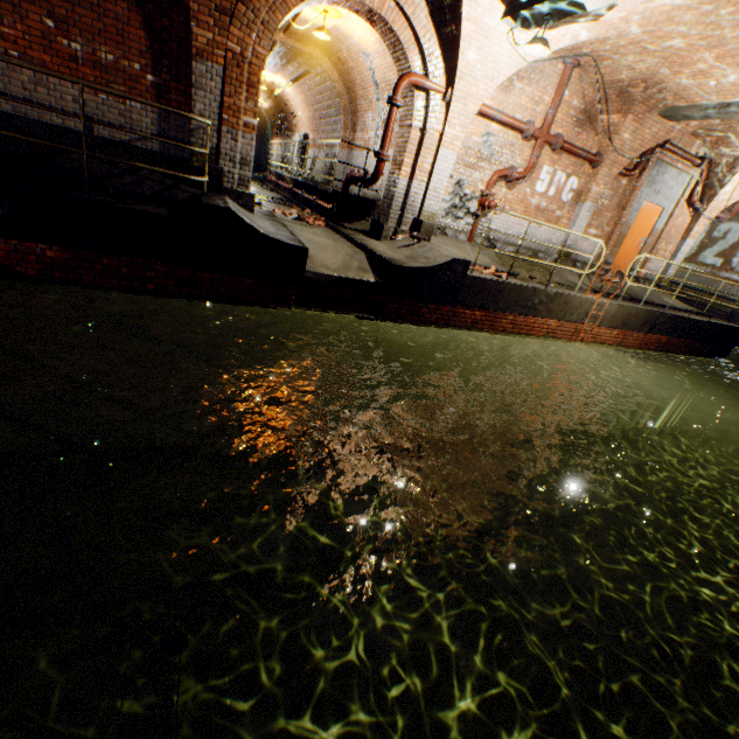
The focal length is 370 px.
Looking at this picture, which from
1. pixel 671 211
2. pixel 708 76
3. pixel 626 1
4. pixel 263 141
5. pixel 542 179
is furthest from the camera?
pixel 263 141

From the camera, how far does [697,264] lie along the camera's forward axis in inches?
802

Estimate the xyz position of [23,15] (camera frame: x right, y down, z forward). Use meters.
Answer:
(-5.08, -5.20, 5.46)

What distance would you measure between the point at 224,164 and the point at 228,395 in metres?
4.43

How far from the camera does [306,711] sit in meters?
5.08

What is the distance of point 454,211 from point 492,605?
8.75 meters

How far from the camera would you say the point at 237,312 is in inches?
254

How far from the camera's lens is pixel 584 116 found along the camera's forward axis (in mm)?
9458

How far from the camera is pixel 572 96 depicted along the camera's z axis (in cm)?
909

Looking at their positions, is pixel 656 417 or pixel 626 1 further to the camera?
pixel 656 417

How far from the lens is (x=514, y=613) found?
23.1 ft

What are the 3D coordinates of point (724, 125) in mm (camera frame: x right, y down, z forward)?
(9236, -6360, 9699)

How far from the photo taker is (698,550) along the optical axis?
10.2m

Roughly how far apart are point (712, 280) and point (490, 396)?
1864 centimetres

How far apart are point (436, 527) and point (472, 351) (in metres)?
4.06

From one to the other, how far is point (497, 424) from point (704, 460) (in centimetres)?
1008

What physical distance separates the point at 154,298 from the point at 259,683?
5.72 meters

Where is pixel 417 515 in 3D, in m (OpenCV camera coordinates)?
(1.05, 3.23, 8.30)

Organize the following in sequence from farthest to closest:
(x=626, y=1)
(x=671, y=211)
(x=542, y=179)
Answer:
(x=671, y=211)
(x=542, y=179)
(x=626, y=1)

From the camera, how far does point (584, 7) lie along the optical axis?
571 centimetres

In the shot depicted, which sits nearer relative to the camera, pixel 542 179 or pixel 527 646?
pixel 527 646

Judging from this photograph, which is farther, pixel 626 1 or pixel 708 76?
pixel 708 76

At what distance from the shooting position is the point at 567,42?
717 cm
